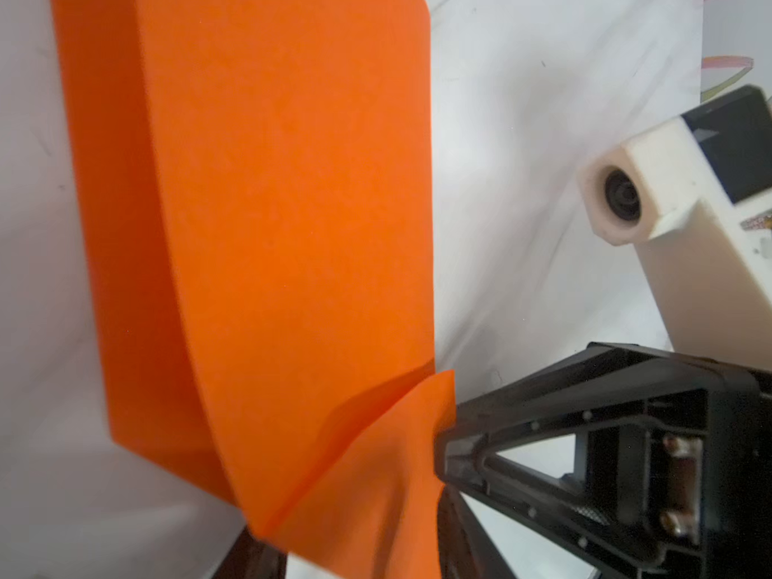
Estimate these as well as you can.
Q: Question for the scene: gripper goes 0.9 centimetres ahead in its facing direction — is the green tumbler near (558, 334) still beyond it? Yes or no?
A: green tumbler not visible
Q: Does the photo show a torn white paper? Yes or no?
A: no
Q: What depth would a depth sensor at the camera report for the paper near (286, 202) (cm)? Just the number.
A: 8.3
